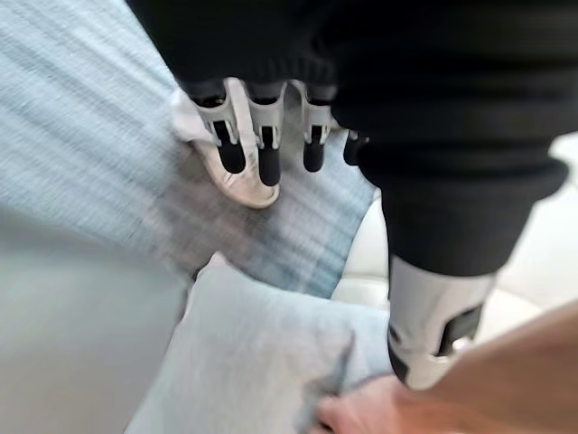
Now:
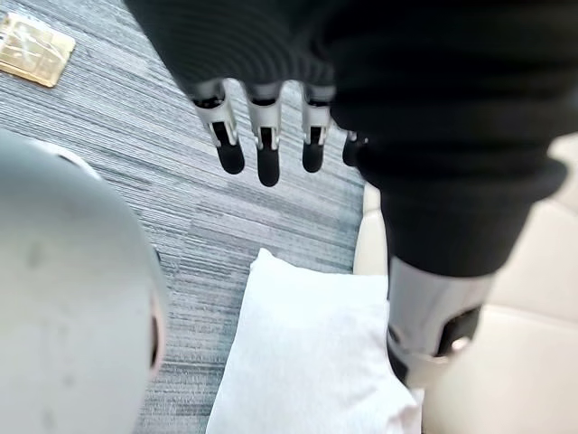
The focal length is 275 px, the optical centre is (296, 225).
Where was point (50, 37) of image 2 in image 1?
out of view
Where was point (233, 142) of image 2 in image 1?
on the gripper
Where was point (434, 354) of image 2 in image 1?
on the gripper
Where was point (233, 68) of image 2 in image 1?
on the gripper
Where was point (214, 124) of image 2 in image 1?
on the gripper
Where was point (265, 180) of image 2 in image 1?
on the gripper
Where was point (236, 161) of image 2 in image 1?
on the gripper
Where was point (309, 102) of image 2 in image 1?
on the gripper
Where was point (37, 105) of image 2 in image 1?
out of view
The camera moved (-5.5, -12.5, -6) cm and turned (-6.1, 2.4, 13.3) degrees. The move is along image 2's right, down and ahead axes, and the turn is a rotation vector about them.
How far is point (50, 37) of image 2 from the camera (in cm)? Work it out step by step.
Match in image 1: out of view, so can't triangulate
Estimated depth ≈ 46.6 cm
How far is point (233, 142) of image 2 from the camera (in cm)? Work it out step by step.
Match in image 1: it moves with the camera, so can't triangulate
Estimated depth ≈ 15.2 cm
